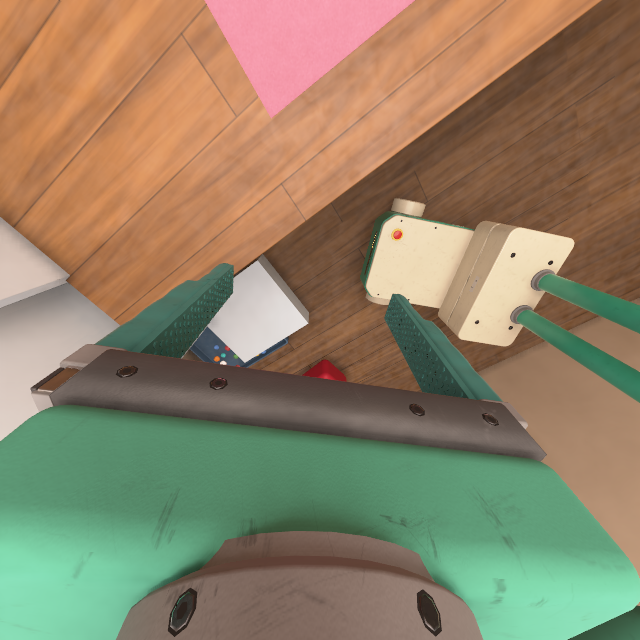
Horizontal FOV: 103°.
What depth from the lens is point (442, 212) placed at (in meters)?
1.184

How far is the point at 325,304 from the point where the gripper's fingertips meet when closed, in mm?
1191

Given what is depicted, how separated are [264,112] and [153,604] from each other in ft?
1.811

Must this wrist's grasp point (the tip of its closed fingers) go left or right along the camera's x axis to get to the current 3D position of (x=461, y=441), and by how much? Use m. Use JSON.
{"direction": "right", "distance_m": 0.044}

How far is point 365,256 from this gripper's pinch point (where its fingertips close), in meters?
1.134

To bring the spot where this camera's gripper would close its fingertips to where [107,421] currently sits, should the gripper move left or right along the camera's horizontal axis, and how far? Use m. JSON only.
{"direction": "left", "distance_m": 0.040}

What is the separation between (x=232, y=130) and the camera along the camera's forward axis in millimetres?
433

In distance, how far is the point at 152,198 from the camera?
47.9cm

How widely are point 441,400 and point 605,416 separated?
164.9cm

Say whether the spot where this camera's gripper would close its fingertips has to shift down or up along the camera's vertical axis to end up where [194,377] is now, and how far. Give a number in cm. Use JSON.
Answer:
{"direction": "down", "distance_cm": 3.8}

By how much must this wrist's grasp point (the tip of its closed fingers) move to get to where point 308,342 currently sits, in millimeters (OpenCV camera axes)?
(-63, 157, 1302)

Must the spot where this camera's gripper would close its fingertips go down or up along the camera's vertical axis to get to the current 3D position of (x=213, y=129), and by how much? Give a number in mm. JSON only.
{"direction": "up", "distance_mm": 304}

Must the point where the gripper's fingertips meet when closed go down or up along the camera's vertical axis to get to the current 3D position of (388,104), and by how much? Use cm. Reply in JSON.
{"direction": "up", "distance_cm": 33.7}

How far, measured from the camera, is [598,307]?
69.8cm

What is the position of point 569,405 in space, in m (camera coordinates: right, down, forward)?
(1.207, 0.414, 1.218)

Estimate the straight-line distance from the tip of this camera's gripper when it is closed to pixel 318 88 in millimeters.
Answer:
407

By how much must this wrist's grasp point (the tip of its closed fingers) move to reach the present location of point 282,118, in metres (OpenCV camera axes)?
(-0.058, -0.319, 0.219)

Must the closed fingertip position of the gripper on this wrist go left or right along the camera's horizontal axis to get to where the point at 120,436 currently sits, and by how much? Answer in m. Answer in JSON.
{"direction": "left", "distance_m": 0.035}

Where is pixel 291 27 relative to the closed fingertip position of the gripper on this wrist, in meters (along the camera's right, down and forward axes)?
(-0.037, -0.414, 0.169)

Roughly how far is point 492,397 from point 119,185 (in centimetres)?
64.1
